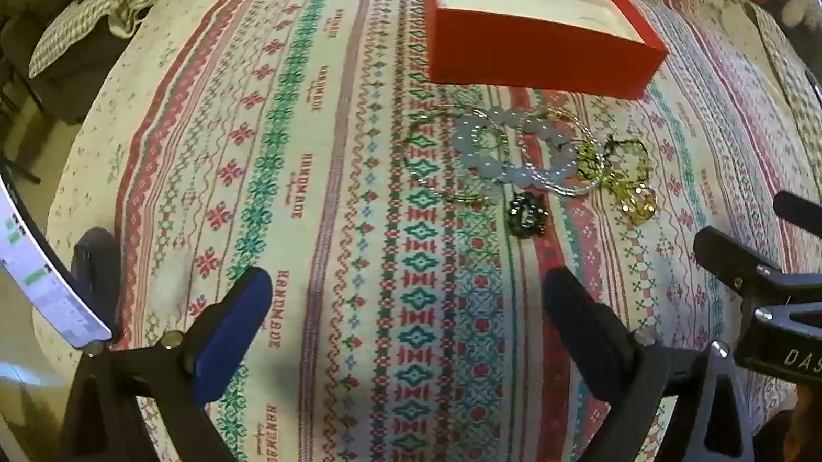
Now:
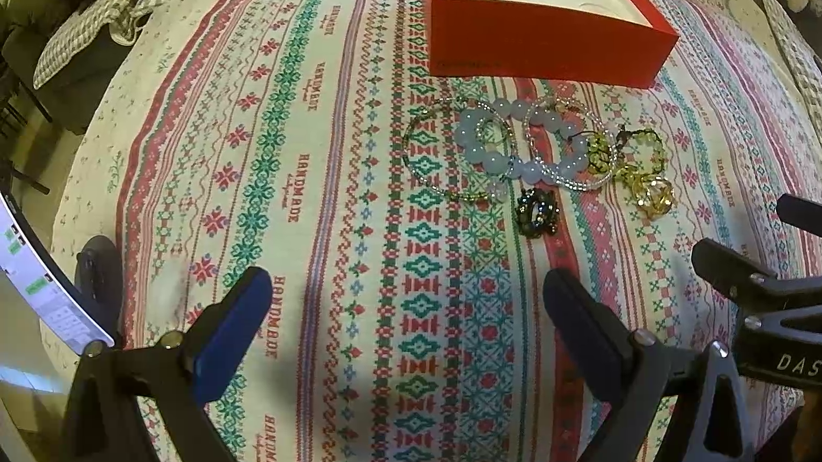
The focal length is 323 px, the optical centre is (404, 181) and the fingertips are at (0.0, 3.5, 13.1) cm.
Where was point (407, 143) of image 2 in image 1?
[407, 146]
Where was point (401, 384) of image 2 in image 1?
[399, 373]
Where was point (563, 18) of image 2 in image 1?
[557, 32]
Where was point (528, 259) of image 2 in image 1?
[518, 258]
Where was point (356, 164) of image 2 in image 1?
[357, 164]
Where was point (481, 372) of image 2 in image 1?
[474, 362]
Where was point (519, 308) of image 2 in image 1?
[509, 303]
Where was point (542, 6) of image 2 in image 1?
[538, 19]
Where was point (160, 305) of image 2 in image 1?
[161, 298]
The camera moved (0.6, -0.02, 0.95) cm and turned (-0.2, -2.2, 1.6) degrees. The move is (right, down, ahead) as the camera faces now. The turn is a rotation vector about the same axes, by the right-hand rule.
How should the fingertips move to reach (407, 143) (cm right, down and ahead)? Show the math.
In image 1: (407, 146)
Lens distortion: small
With the camera's turn undone = (407, 146) rotated by (0.2, 2.2, -1.6) degrees = (418, 145)
Disparity in x = 418 − 407 = 11 px
Pixels from centre = 418 − 404 = 14 px
Depth = (focal length × move right − pixels from centre × move ahead) ÷ disparity = (323 × 0.6 − 14 × 0.95) ÷ 11 = (193.8 − 13.3) ÷ 11 = 180.5 ÷ 11 = 16.4 cm
Right of the camera = (x − centre x) × depth ÷ focal length = (407 − 404) × 16.4 ÷ 323 = 0.2 cm
Down from the camera = (y − centre y) × depth ÷ focal length = (143 − 181) × 16.4 ÷ 323 = -1.9 cm
From the fingertips = (right, down, depth) − fingertips = (0.2, -1.9, 16.4) − (0.0, 3.5, 13.1) = (0.2, -5.4, 3.3) cm
Would closing now pinch that exact spot? no
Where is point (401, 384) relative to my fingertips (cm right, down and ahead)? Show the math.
In image 1: (399, 373)
Lens distortion: large, but it has little effect on this depth
With the camera's turn undone = (399, 373) rotated by (0.2, 2.2, -1.6) degrees = (417, 371)
Disparity in x = 417 − 401 = 16 px
Pixels from centre = 417 − 404 = 13 px
Depth = (focal length × move right − pixels from centre × move ahead) ÷ disparity = (323 × 0.6 − 13 × 0.95) ÷ 16 = (193.8 − 12.35) ÷ 16 = 181.45 ÷ 16 = 11.3 cm
Right of the camera ≈ -0.1 cm
Down from the camera ≈ 8.3 cm
From the fingertips = (right, down, depth) − fingertips = (-0.1, 8.3, 11.3) − (0.0, 3.5, 13.1) = (-0.1, 4.8, -1.8) cm
Would closing now pinch that exact spot? no
